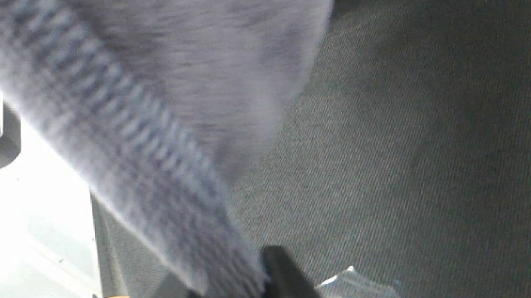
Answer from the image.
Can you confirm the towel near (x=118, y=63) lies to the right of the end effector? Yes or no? no
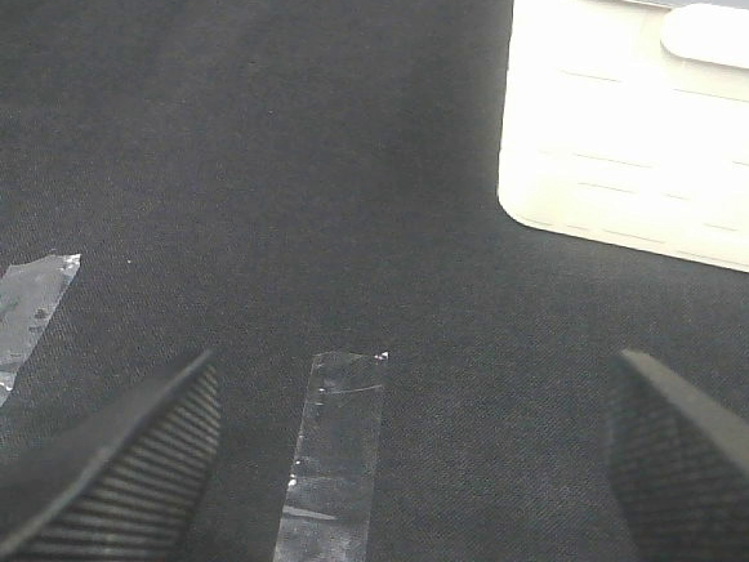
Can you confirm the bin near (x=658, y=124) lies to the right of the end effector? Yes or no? yes
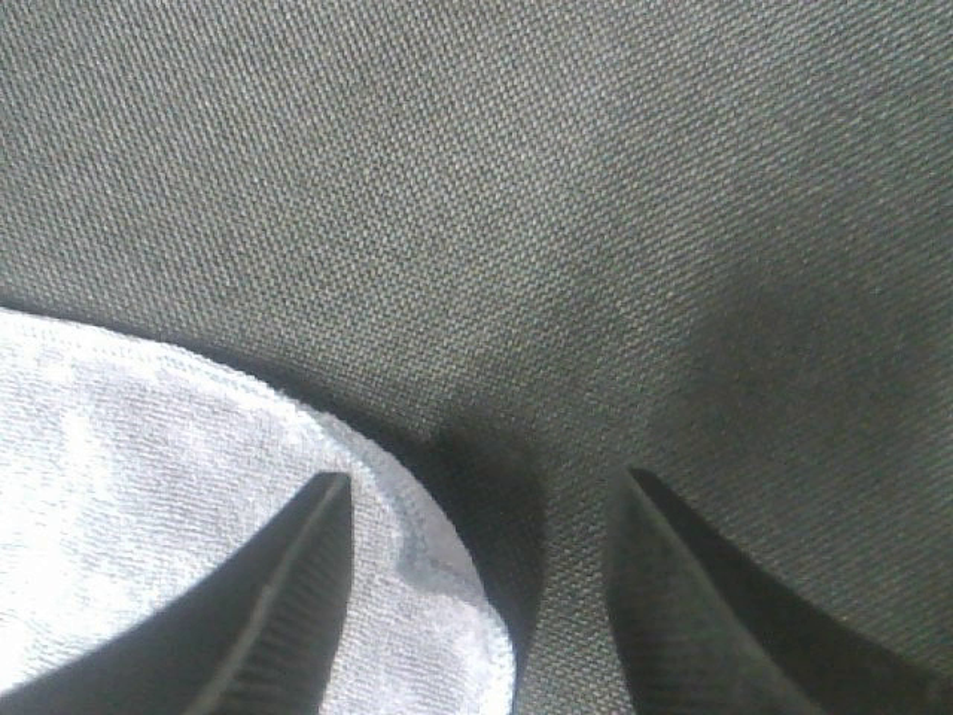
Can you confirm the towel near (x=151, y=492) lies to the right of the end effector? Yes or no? no
